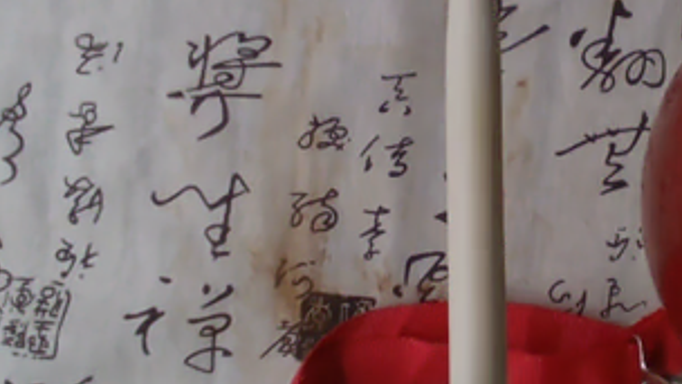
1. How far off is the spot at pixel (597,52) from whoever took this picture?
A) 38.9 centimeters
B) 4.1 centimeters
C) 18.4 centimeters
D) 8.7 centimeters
A)
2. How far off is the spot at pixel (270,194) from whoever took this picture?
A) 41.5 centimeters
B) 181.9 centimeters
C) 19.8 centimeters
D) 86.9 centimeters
A)
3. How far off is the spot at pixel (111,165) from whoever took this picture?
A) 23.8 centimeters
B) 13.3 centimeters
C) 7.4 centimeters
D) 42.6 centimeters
D)
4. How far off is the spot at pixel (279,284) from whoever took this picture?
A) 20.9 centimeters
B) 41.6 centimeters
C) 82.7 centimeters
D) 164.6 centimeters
B)
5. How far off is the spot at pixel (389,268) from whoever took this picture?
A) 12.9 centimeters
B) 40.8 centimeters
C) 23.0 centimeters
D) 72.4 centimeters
B)
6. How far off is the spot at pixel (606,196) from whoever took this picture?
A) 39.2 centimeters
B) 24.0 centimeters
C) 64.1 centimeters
A)
